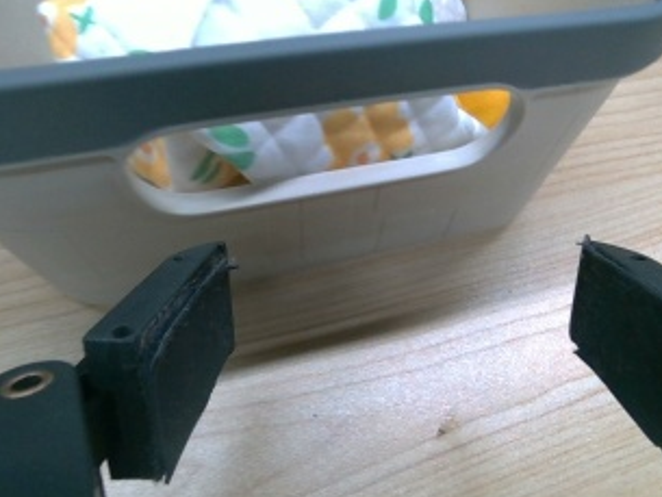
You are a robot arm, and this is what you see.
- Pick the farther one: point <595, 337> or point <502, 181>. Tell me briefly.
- That's point <502, 181>.
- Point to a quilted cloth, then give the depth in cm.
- <328, 135>, 11 centimeters
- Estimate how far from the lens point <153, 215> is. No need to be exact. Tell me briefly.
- The camera is 11 centimeters from point <153, 215>.
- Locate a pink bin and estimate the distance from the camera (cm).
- The camera can't see the pink bin from here.
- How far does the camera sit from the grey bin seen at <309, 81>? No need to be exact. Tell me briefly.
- I'd say 8 centimeters.
